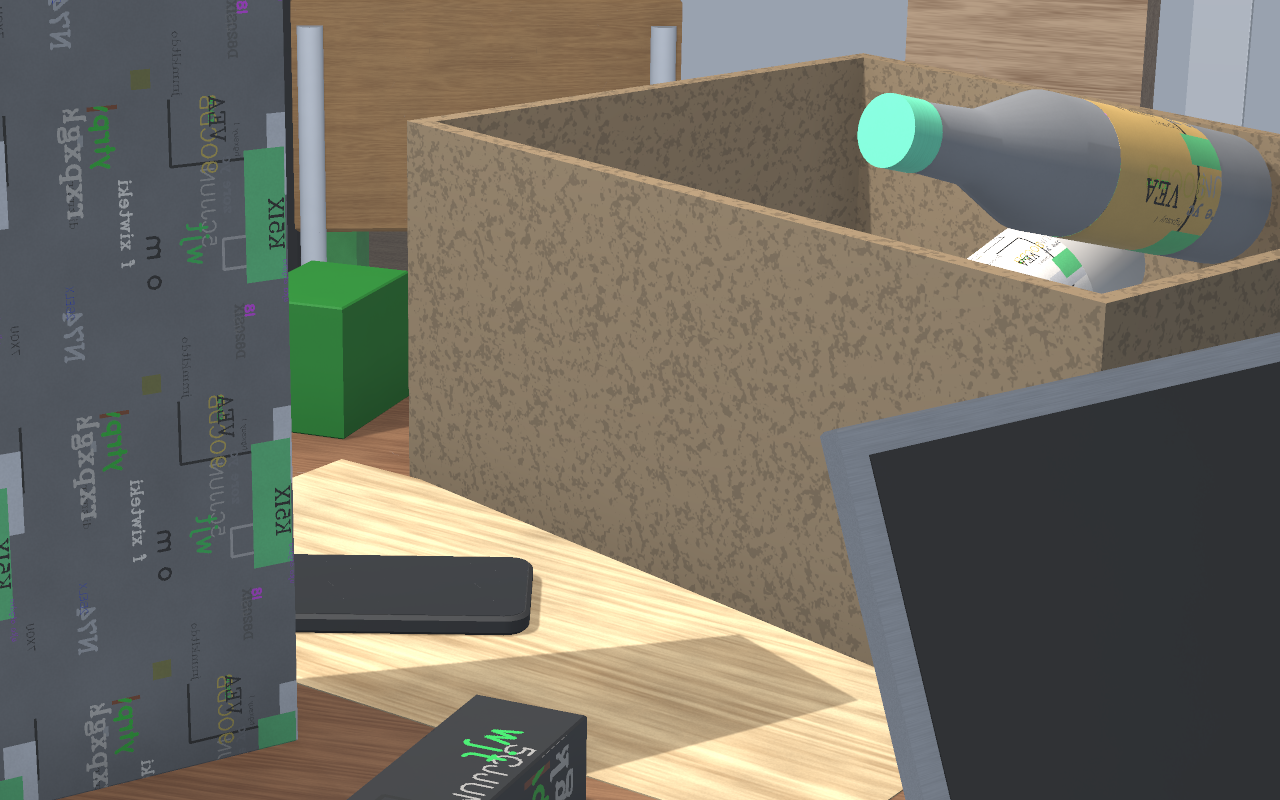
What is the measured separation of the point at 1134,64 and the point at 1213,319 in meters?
1.494

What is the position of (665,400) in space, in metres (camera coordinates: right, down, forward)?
(0.011, 0.000, 1.119)

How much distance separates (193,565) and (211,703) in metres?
0.054

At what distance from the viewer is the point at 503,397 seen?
1.202 m

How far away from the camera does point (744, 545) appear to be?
3.607ft

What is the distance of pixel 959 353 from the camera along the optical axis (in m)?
0.991

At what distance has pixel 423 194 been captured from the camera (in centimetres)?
121.8

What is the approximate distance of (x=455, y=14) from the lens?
287.7cm

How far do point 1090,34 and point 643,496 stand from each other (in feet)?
4.609

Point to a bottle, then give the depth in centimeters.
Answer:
(1082, 170), 111.0 centimeters

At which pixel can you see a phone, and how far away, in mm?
(412, 594), 1098 mm

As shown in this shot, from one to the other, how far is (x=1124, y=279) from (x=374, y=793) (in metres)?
0.512

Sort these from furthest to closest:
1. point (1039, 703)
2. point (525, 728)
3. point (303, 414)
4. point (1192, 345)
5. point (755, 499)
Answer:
point (303, 414), point (755, 499), point (1192, 345), point (525, 728), point (1039, 703)

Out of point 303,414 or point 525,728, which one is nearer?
point 525,728

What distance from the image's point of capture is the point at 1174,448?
0.808m

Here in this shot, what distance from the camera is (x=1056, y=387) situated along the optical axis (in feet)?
2.580

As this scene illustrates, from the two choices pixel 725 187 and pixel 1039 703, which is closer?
pixel 1039 703

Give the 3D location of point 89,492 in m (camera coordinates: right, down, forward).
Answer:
(-0.186, 0.031, 0.907)

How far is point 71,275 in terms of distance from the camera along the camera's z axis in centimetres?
88.3
